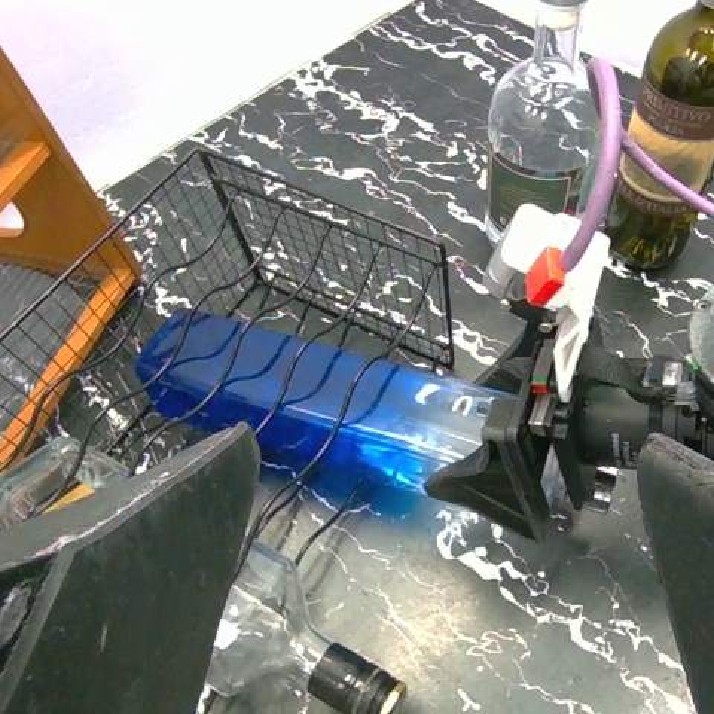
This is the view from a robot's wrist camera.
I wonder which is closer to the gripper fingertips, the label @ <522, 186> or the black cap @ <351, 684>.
the black cap

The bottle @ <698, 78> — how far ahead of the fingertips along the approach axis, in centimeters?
32.5 cm

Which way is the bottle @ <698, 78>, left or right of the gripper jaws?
right

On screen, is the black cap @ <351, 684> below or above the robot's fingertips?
below

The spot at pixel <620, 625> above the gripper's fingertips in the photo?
no

